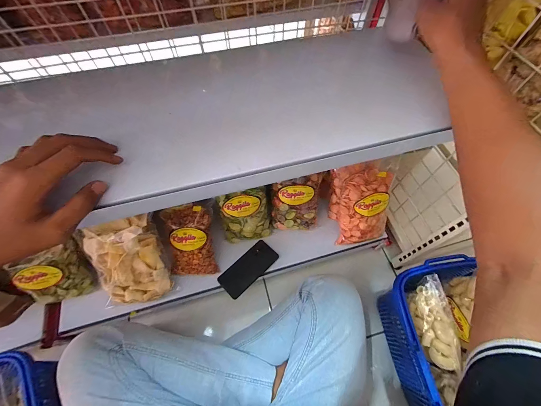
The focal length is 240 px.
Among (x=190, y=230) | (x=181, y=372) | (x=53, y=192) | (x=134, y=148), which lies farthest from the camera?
(x=134, y=148)

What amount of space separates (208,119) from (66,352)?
0.605m

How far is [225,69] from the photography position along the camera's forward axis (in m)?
0.606

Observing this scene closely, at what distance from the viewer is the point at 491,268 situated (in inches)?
10.17

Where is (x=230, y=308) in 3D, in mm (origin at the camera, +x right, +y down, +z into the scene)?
(-117, 305, 707)

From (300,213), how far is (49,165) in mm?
524

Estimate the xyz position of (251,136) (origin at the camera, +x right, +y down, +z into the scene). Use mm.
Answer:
(-56, -198, 720)

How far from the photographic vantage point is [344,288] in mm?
587

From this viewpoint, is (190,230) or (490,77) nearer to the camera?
(490,77)

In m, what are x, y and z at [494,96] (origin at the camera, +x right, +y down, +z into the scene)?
(0.258, -0.123, 0.281)

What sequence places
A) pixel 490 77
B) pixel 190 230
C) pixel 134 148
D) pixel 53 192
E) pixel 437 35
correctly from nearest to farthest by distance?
1. pixel 53 192
2. pixel 490 77
3. pixel 437 35
4. pixel 190 230
5. pixel 134 148

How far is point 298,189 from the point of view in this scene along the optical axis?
24.20 inches

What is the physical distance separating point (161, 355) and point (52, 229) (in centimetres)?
36.6

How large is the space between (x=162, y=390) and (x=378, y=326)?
22.39 inches

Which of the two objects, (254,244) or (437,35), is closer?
(437,35)

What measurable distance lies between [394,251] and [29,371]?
929 mm

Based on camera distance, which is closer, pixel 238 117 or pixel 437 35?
pixel 437 35

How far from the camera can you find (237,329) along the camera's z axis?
2.264 feet

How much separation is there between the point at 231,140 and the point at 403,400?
815 millimetres

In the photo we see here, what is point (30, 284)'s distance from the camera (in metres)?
0.558

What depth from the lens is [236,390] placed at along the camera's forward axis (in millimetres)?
531

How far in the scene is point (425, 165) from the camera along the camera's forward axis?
57.5cm

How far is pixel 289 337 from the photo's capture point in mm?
585
